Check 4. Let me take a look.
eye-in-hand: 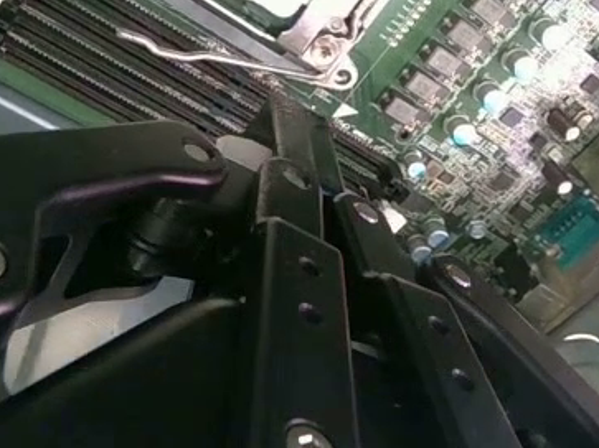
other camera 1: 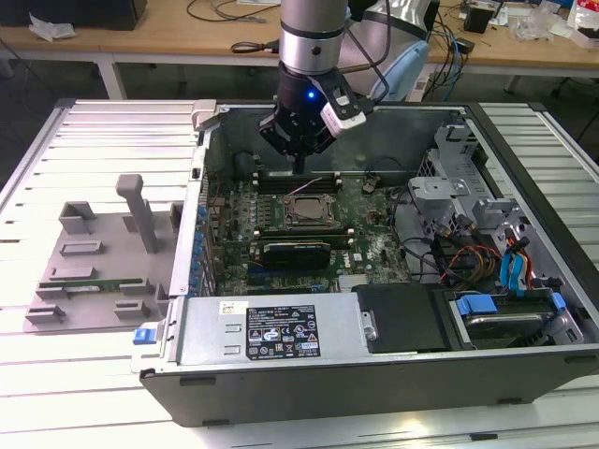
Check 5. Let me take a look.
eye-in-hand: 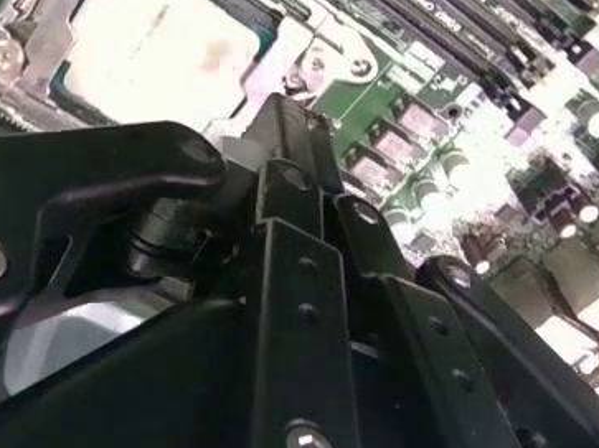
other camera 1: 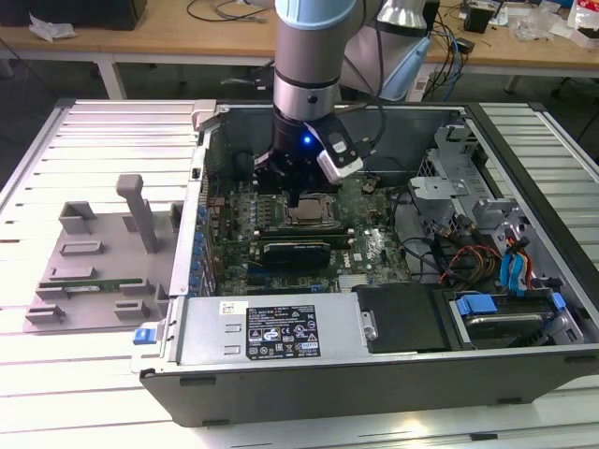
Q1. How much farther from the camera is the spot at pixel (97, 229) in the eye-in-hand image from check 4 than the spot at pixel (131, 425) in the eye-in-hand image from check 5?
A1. 3.9 cm

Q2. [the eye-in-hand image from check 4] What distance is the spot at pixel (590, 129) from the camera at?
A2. roughly 24.1 cm

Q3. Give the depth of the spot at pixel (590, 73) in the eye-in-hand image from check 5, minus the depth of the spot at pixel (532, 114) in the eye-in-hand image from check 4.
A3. -6.3 cm

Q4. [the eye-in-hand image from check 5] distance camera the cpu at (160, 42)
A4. roughly 16.7 cm

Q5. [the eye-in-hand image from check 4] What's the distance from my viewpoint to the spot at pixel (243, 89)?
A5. roughly 21.5 cm

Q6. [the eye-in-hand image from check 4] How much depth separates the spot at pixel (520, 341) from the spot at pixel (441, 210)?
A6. roughly 14.6 cm

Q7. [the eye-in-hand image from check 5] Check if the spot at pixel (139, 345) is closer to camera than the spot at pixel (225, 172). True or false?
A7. true

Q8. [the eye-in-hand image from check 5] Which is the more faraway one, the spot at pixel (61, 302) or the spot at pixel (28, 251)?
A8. the spot at pixel (61, 302)

